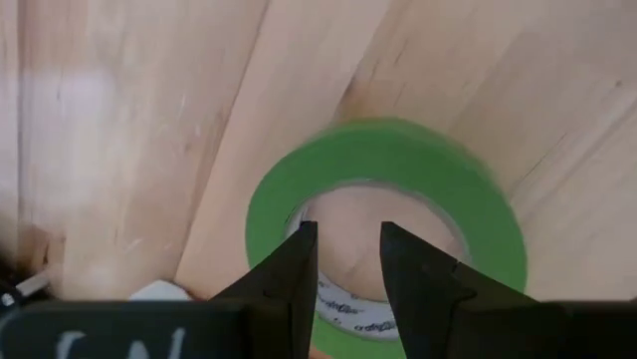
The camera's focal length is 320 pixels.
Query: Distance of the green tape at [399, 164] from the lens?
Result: 4.6 in.
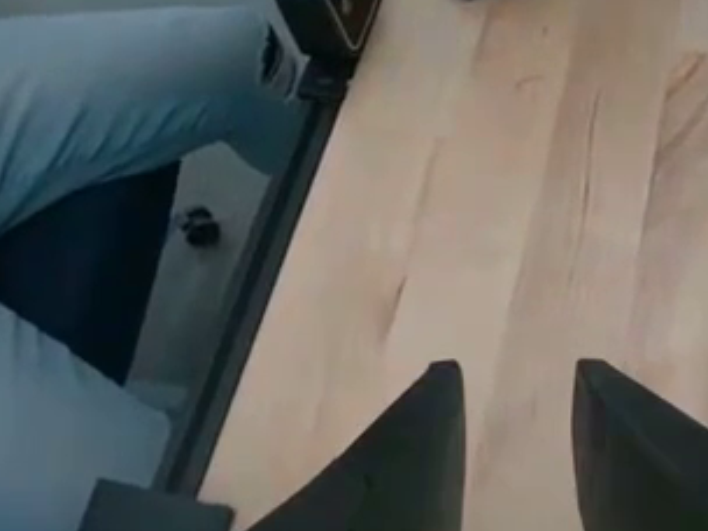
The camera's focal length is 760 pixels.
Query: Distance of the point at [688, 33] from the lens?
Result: 13.3 in.
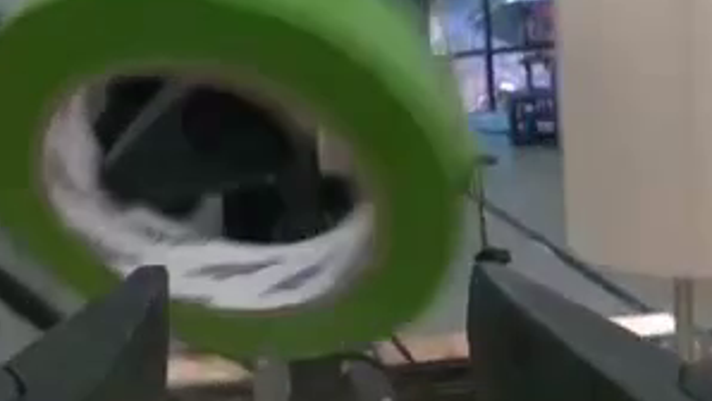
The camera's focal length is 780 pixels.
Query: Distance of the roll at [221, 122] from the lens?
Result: 9.2 in.
